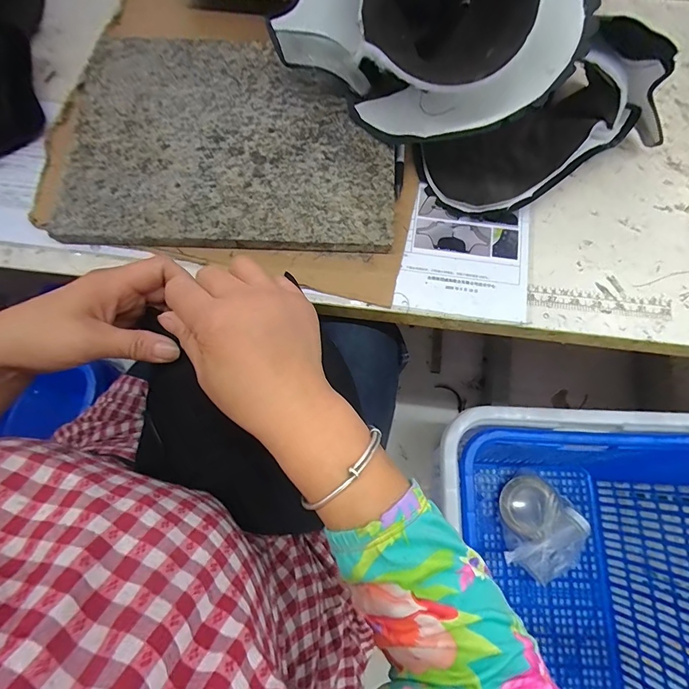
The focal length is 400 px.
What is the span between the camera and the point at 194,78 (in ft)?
1.801

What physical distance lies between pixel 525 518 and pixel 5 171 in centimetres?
119.7

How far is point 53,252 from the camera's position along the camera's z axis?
1.596 feet

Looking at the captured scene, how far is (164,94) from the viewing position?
527mm

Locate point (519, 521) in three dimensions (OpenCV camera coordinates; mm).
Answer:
(435, 441, 1006)

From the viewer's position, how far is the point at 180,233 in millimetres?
466

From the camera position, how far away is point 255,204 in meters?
0.476

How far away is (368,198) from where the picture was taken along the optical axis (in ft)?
1.570

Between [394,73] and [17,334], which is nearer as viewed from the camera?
[17,334]

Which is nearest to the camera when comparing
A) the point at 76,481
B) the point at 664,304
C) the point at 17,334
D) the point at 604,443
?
the point at 76,481

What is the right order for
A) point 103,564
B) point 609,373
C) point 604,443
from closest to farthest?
1. point 103,564
2. point 604,443
3. point 609,373

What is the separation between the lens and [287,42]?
0.450 metres

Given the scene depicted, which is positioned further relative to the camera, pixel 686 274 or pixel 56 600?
pixel 686 274

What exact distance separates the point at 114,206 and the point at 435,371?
0.941 m

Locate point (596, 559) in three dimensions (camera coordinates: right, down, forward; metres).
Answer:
(0.648, 0.552, 1.039)

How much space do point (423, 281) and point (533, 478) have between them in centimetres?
80.9

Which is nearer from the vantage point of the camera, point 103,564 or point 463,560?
point 103,564

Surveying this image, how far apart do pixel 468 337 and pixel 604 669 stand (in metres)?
0.873

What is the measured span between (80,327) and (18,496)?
108mm

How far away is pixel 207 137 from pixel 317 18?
18.7 cm

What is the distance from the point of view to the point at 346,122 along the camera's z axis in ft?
1.666

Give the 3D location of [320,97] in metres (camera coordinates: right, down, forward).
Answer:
(-0.031, -0.323, 0.527)

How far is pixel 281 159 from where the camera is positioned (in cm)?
49.4
